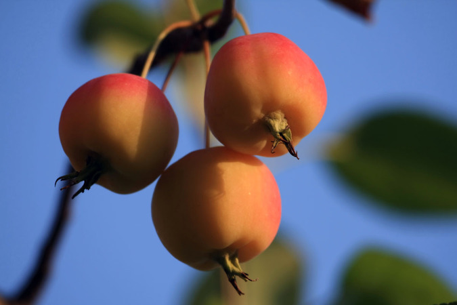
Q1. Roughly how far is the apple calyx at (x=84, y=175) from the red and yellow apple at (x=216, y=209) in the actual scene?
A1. ~2.8 centimeters

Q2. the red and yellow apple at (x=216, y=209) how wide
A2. ~2.7 centimeters

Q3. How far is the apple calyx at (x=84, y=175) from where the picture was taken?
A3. ~14.8 centimeters

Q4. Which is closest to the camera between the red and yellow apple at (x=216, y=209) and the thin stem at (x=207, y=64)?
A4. the red and yellow apple

